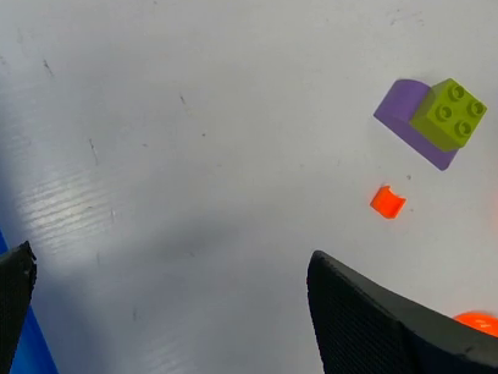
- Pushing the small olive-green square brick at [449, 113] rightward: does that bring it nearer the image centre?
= no
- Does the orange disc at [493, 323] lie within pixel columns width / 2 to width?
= yes
